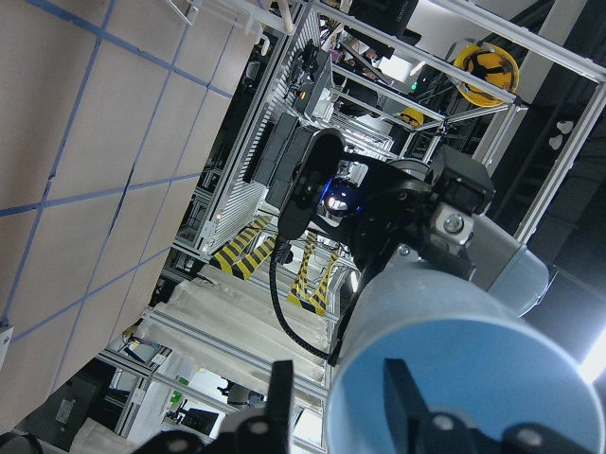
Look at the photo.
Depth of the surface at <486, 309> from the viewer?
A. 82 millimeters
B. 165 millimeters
B
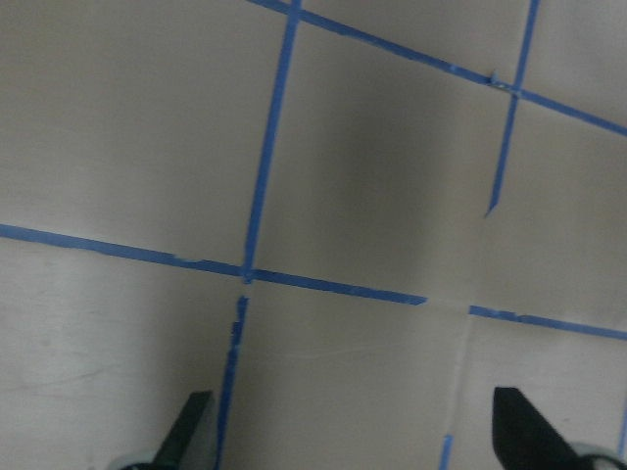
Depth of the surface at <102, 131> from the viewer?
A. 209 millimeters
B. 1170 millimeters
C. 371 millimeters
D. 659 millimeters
C
